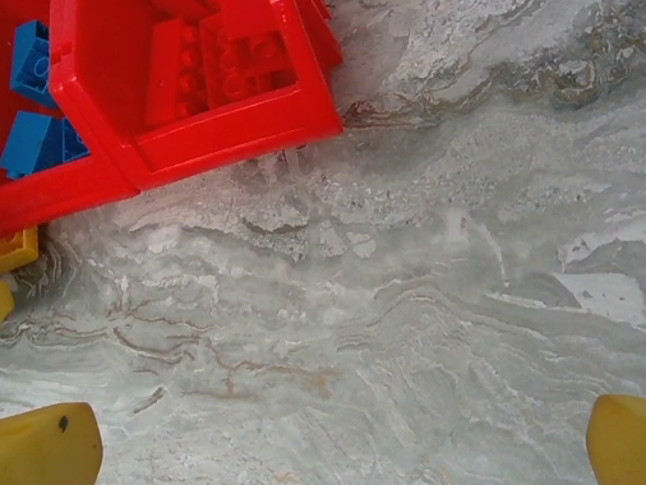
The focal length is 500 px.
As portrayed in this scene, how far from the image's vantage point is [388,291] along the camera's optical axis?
0.787 feet

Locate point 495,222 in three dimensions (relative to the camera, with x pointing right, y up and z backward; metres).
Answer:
(0.079, 0.009, -0.226)

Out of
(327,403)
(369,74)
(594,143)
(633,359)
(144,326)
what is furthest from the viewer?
(144,326)

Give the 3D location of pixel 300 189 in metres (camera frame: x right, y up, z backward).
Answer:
(-0.012, 0.029, -0.269)

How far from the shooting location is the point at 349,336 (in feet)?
0.798

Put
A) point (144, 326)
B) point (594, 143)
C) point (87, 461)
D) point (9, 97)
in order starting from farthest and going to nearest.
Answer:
point (9, 97) > point (144, 326) > point (594, 143) > point (87, 461)

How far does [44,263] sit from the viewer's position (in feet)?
1.097

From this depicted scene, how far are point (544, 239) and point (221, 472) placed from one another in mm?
194

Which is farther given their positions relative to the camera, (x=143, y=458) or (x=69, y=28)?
(x=143, y=458)

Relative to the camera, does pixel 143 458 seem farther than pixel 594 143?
Yes

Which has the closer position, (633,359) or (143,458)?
(633,359)

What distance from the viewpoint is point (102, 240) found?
318 mm

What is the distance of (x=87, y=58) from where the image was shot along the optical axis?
0.241 m

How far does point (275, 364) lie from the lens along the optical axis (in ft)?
0.838

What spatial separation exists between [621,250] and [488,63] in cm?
10.9

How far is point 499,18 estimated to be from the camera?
0.244 meters

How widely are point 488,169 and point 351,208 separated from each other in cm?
7.0

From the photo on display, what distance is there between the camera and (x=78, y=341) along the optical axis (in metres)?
0.310

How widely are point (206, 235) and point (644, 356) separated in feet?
0.728

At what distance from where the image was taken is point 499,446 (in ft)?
0.682

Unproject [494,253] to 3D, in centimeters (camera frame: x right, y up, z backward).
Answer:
(7.8, -0.5, -22.4)

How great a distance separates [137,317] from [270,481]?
0.122 m

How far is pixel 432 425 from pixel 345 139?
14.8cm
